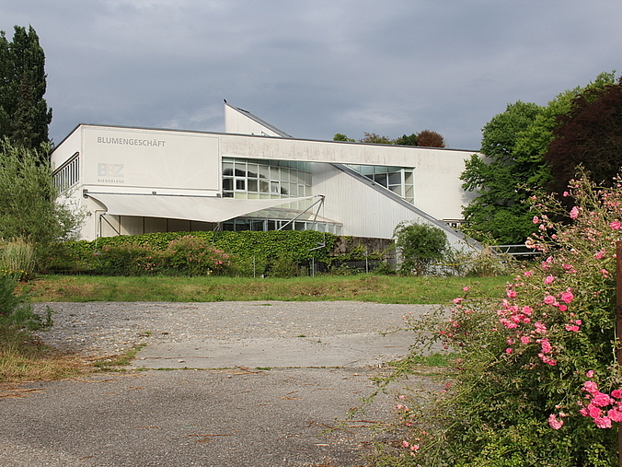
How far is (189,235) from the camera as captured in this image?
22.6m

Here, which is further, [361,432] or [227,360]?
[227,360]

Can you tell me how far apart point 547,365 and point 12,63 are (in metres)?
43.7

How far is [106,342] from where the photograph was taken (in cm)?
844

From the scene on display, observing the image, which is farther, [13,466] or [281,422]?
[281,422]

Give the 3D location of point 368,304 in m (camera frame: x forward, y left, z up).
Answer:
(13.69, -1.26, -1.56)

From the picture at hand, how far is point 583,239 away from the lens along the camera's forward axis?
2.96 meters

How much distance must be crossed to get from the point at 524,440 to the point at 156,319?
904 cm

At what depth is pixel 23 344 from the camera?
22.8 ft

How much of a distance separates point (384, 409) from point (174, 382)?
2.03 meters

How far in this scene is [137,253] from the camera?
19.7 meters

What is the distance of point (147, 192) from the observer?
27967 millimetres

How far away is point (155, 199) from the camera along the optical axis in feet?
86.1

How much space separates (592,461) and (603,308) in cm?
61

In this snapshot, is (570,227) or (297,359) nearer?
(570,227)

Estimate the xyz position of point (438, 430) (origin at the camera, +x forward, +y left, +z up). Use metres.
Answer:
(3.01, -0.61, -0.95)

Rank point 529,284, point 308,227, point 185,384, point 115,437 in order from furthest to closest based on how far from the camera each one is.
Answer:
1. point 308,227
2. point 185,384
3. point 115,437
4. point 529,284

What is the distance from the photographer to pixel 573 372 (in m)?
2.44

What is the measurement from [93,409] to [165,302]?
9.38 meters

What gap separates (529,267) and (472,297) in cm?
32

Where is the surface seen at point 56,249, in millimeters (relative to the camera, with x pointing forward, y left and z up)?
(18994, 7786, -478)

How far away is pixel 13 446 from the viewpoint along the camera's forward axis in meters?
3.56

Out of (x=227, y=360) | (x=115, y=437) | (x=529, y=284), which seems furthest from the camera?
(x=227, y=360)
